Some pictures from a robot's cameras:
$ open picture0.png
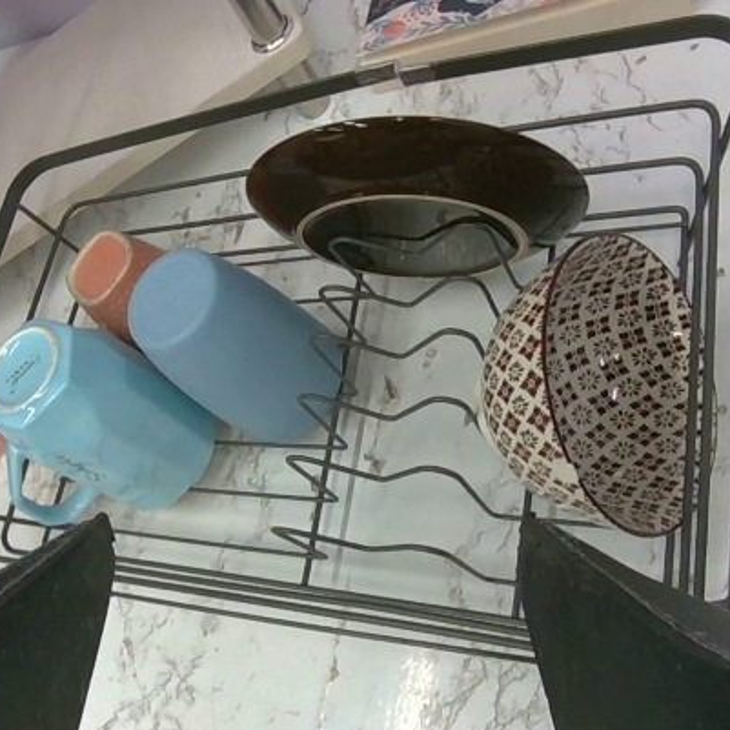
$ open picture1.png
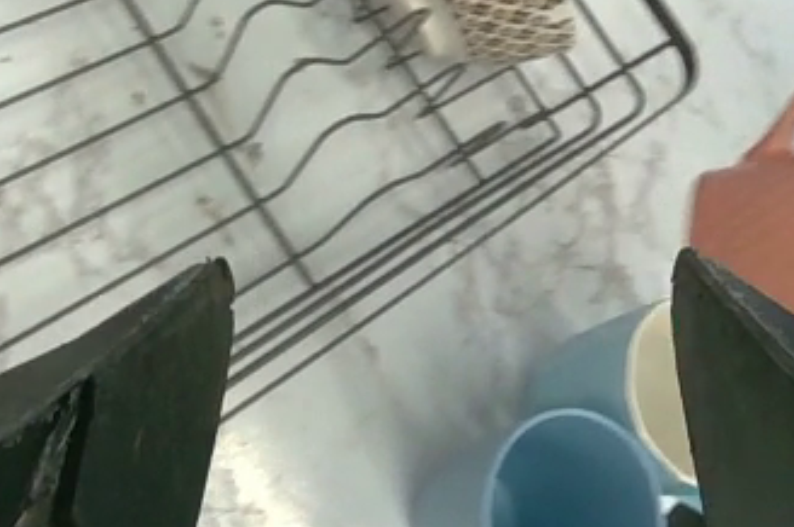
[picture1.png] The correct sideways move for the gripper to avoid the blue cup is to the left.
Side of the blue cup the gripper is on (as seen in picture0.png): right
